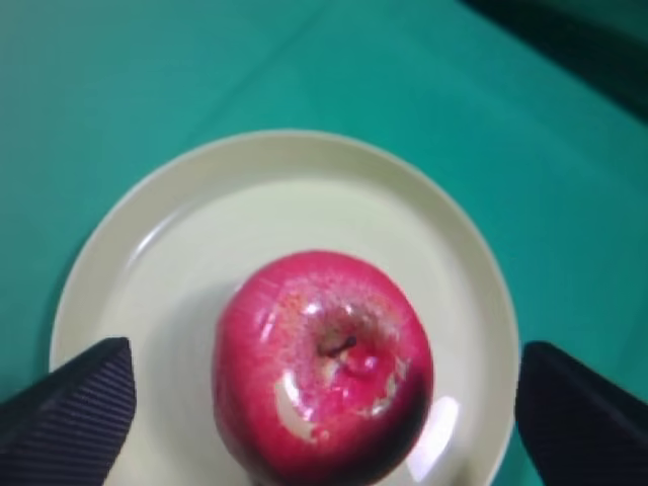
- estimated depth of the plate at pixel [203, 233] (millimetres): 229
- shallower of the spot at pixel [72, 415] and the apple at pixel [324, 371]: spot at pixel [72, 415]
- distance the spot at pixel [633, 289] to the plate at pixel [203, 233] (millimetres): 213
- camera proximity the spot at pixel [314, 414] vs the spot at pixel [633, 289]: spot at pixel [314, 414]
- distance camera to the spot at pixel [639, 401] (millimetres): 90
- depth reading for the spot at pixel [585, 257] (millimetres): 255
